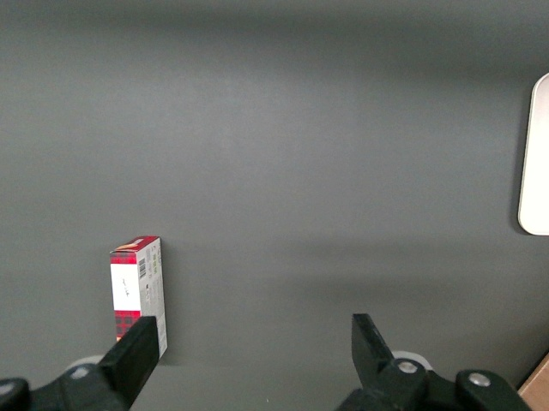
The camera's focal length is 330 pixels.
(1) Who's farther from the camera here, the spot at x=486, y=383 or the spot at x=148, y=80? Format: JSON
Solution: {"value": "spot at x=148, y=80"}
(2) How much distance lies between the spot at x=264, y=126 and the spot at x=501, y=371, point to point in cm? Format: JSON
Solution: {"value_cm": 62.9}
(3) Could you estimate how far the spot at x=264, y=126 is from the camera in cm? Format: JSON
Solution: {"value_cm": 53.5}
(4) Give the 3D distance separating the spot at x=461, y=288 and the spot at x=295, y=245. (Unit: cm) Format: JSON
Solution: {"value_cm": 29.6}
(5) Please determine how far apart the spot at x=486, y=383 and the spot at x=352, y=205 are. (Unit: cm) Format: JSON
Solution: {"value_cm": 47.1}
(6) what depth is the spot at x=461, y=288 at
(Unit: cm) Format: JSON
Solution: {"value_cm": 57.0}
(7) How far does the spot at x=501, y=371 lie from the point of view of this shot in cm? Format: JSON
Solution: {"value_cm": 62.3}
(8) how far away is the spot at x=352, y=205 from the camera in this shot
(Unit: cm) Format: JSON
Solution: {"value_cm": 55.2}
